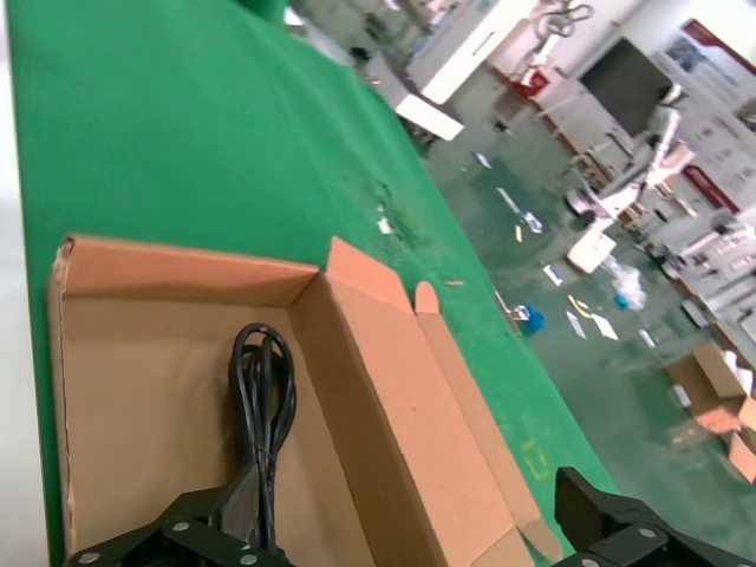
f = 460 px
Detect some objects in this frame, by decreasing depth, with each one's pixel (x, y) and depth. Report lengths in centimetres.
black monitor screen: [625, 82], 688.7 cm
clear plastic bag: [626, 279], 474.5 cm
white paper sheet: [604, 325], 349.1 cm
open cardboard box: [718, 402], 338.3 cm
blue plastic object: [535, 323], 254.2 cm
open cardboard box: [393, 455], 31.3 cm

